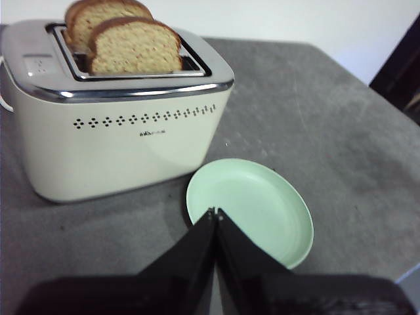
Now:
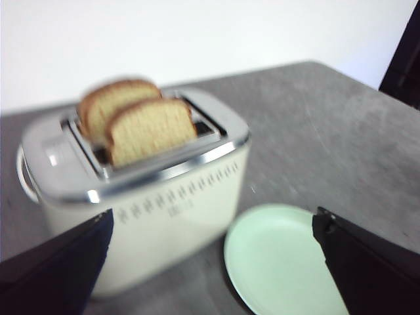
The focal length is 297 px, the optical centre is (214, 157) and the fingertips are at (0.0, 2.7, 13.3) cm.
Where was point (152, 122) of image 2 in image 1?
[139, 41]
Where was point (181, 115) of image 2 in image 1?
[169, 43]
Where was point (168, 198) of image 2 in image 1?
[141, 119]
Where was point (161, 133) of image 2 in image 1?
[145, 55]
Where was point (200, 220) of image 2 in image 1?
[170, 151]
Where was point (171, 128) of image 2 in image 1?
[157, 53]
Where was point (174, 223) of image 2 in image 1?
[143, 145]
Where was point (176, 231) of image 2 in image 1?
[144, 156]
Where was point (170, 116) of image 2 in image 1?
[158, 40]
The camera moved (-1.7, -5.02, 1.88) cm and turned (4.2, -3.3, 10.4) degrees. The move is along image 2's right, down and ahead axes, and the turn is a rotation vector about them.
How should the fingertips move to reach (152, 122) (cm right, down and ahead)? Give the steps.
Same point in image 1: (139, 41)
Lens distortion: small
Without the rotation = (139, 41) rotated by (-4.2, 3.3, -10.4) degrees = (141, 80)
Disparity in y = 80 - 122 = -42 px
Pixels from centre = 80 - 157 = -77 px
Depth = (focal length * move down - pixels from centre * move ahead) / disparity = (297 * (-5.02) - (-77) * 1.88) / (-42) = (-1490.94 - (-144.76)) / (-42) = -1346.18 / (-42) = 32.1 cm
Right of the camera = (x - centre x) * depth / focal length = (152 - 214) * 32.1 / 297 = -6.7 cm
Down from the camera = (y - centre y) * depth / focal length = (122 - 157) * 32.1 / 297 = -3.8 cm
From the fingertips = (right, down, depth) - fingertips = (-6.7, -3.8, 32.1) - (0.0, 2.7, 13.3) = (-6.7, -6.5, 18.8) cm
Is that point where the fingertips would close? no
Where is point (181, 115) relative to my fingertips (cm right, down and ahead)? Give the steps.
Same point in image 1: (169, 43)
Lens distortion: small
Without the rotation = (169, 43) rotated by (-4.2, 3.3, -10.4) degrees = (170, 76)
Disparity in y = 76 - 115 = -39 px
Pixels from centre = 76 - 157 = -81 px
Depth = (focal length * move down - pixels from centre * move ahead) / disparity = (297 * (-5.02) - (-81) * 1.88) / (-39) = (-1490.94 - (-152.28)) / (-39) = -1338.66 / (-39) = 34.3 cm
Right of the camera = (x - centre x) * depth / focal length = (181 - 214) * 34.3 / 297 = -3.8 cm
Down from the camera = (y - centre y) * depth / focal length = (115 - 157) * 34.3 / 297 = -4.9 cm
From the fingertips = (right, down, depth) - fingertips = (-3.8, -4.9, 34.3) - (0.0, 2.7, 13.3) = (-3.8, -7.6, 21.0) cm
Is that point where the fingertips would close? no
